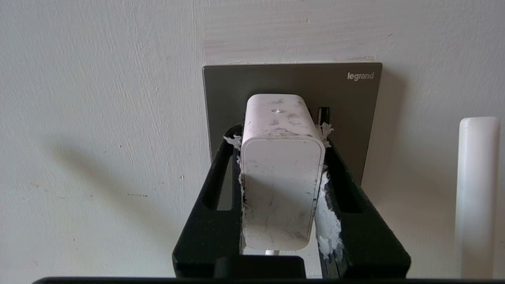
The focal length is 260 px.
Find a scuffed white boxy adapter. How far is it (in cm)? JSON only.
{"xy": [283, 146], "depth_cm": 9.6}
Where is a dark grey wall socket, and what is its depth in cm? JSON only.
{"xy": [337, 86], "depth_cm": 13.8}
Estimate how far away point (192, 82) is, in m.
0.148
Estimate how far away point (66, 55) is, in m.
0.145
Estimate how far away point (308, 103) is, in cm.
14.2
